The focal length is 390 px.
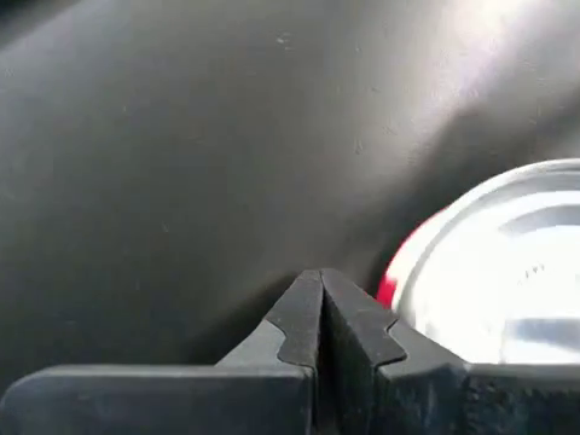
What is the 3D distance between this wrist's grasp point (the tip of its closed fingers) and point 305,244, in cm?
1.5

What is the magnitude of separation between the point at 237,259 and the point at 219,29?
3.04 inches

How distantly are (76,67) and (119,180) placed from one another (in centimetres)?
3.6

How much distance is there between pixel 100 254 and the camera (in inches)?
3.85

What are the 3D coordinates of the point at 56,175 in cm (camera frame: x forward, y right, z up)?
(10.2, -6.1, 1.1)

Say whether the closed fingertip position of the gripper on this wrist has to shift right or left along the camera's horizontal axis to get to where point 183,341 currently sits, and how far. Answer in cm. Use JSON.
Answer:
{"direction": "left", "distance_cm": 3.6}

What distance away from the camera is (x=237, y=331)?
0.337 feet

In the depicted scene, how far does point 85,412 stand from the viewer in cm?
3.5

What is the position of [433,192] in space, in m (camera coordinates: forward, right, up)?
(0.135, 0.049, 0.008)

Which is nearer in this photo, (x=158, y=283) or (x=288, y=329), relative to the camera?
(x=288, y=329)

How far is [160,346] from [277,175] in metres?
0.058

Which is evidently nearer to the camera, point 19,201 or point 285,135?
point 19,201

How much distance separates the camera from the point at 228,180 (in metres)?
0.116

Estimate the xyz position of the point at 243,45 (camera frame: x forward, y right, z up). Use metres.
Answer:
(0.131, -0.016, 0.057)

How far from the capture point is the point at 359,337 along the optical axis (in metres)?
0.066

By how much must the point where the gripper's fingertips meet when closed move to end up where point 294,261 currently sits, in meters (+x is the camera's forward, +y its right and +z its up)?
(0.004, -0.008, 0.007)

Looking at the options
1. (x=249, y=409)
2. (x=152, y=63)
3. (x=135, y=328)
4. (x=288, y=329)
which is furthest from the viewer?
(x=152, y=63)

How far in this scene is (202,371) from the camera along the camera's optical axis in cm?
3.5

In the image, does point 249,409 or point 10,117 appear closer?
point 249,409

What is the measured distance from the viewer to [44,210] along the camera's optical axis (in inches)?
3.85

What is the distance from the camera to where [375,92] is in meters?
0.139

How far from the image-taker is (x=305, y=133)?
5.00 inches

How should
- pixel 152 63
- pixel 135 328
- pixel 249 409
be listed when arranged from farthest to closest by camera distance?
pixel 152 63 > pixel 135 328 > pixel 249 409

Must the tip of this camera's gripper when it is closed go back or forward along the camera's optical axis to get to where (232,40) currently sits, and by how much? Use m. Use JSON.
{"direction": "forward", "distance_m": 0.020}

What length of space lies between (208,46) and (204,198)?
5.2 cm

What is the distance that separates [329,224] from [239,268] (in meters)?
0.031

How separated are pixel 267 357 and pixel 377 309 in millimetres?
27
